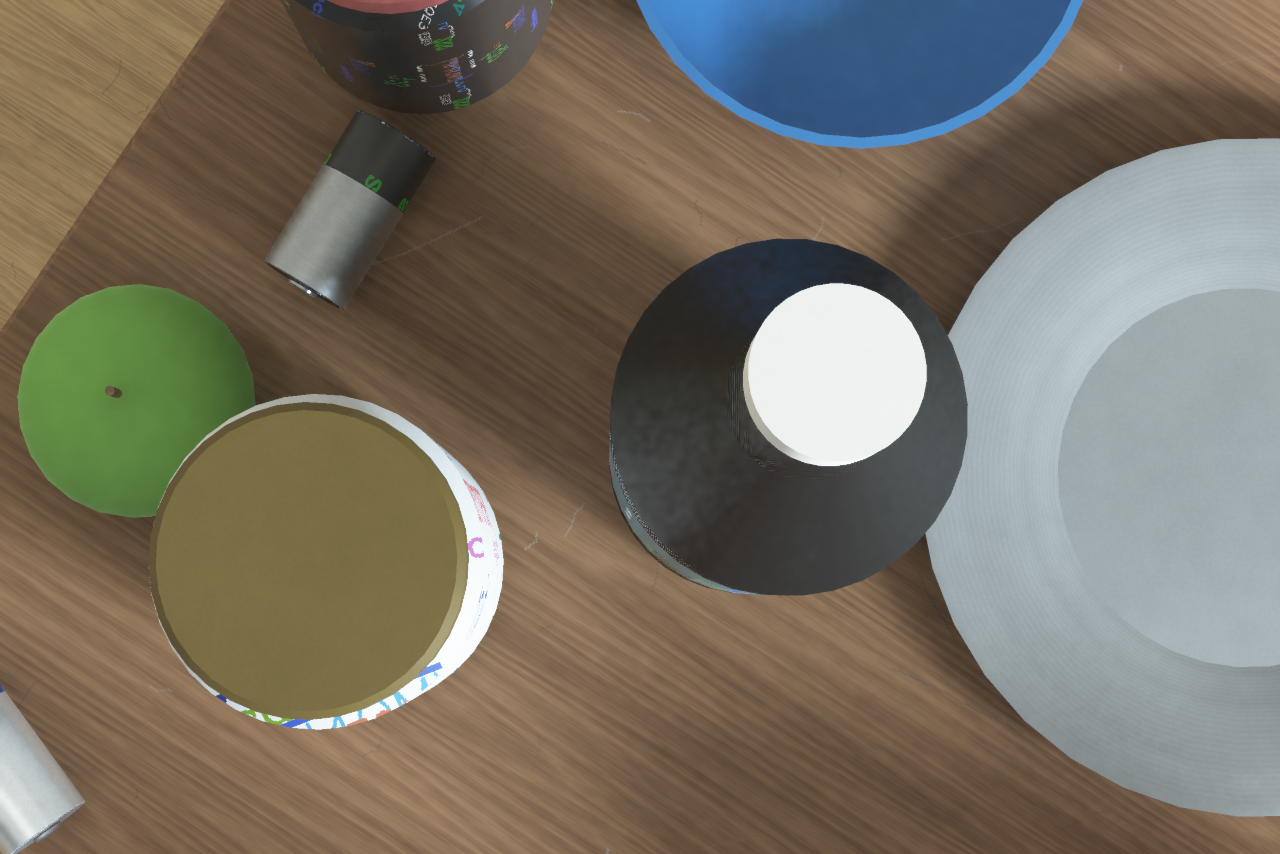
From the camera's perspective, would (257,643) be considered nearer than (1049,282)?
Yes

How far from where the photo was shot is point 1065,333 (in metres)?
0.730

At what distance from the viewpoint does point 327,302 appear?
737 mm

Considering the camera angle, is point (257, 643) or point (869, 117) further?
point (869, 117)

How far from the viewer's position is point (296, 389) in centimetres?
73.6

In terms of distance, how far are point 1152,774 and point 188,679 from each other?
27.0 centimetres

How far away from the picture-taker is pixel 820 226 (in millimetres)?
741

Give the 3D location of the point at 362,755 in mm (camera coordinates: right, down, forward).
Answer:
(-78, 92, 730)

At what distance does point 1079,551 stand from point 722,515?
0.773 feet

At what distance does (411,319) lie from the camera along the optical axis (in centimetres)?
73.7

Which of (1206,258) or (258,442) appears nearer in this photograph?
(258,442)

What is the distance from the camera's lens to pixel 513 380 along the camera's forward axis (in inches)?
29.00

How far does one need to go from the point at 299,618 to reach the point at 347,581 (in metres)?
0.014

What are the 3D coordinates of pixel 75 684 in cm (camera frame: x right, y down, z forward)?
(-15.9, 7.2, 73.0)

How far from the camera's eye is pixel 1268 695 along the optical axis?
28.61 inches

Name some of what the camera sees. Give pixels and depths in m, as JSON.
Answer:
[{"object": "battery", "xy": [350, 209], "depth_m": 0.713}]

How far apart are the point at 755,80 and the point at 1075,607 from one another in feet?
0.566

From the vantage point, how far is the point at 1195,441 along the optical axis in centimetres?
73.4
